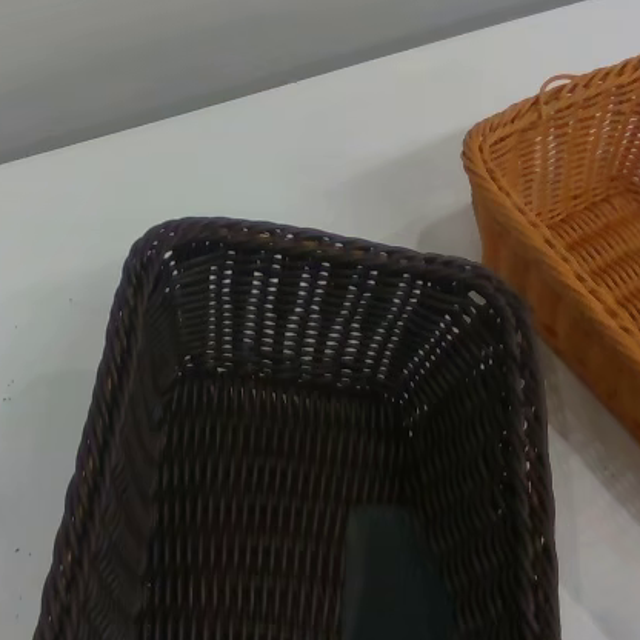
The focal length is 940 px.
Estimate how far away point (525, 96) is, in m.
0.728
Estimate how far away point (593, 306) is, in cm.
49.0
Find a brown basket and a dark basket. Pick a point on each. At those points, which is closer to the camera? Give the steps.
Brown basket: pixel (579, 173), depth ≈ 63.3 cm
Dark basket: pixel (296, 376), depth ≈ 54.3 cm
Depths: 54.3 < 63.3
Answer: dark basket
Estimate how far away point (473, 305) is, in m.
0.485
